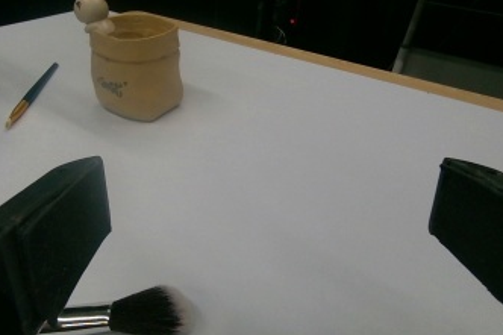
How far is the liner brush at pixel (32,93) to the cup at pixel (135,64) in centimetres? Number only.
=> 14.3
